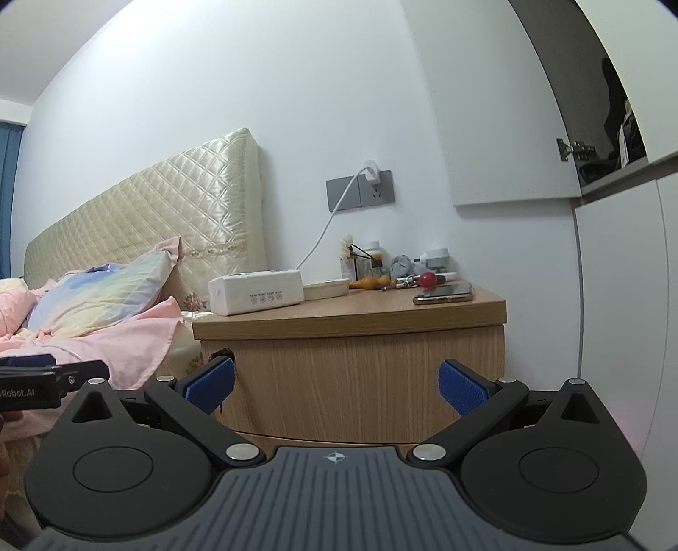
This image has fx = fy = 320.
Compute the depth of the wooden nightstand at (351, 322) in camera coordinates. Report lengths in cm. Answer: approx. 33.9 cm
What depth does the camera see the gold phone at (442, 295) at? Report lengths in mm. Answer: approx. 334 mm
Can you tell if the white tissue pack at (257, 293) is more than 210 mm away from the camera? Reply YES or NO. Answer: YES
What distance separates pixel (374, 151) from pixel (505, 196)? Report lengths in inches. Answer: approx. 13.5 in
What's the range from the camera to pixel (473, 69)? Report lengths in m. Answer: approx. 0.625 m
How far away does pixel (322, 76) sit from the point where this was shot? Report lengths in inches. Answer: approx. 30.2 in
